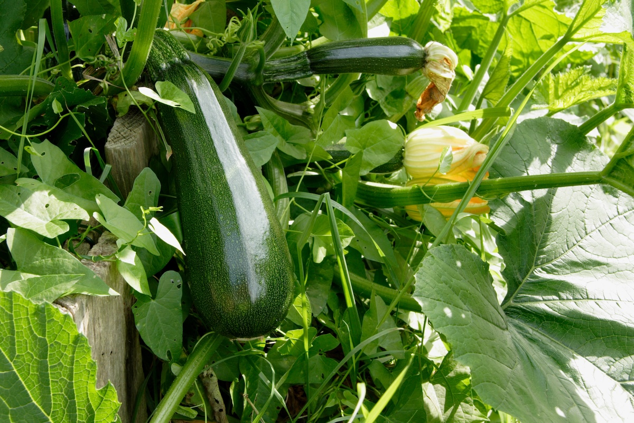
[INFO] depth order the thick green stem at pixel (459,189) vs the green leaf at pixel (52,267) - farther: thick green stem
[INFO] depth of the zucchini at pixel (221,207) (cm): 64
[INFO] viewer distance to the wilted flower at pixel (430,163) (cm): 78
[INFO] est. distance the wilted flower at pixel (430,163) to the zucchini at pixel (221,207) (cm): 25
[INFO] farther object (the surface at (439,262) | the surface at (436,201)): surface at (436,201)
[INFO] depth reading for the surface at (558,347) (cm): 70
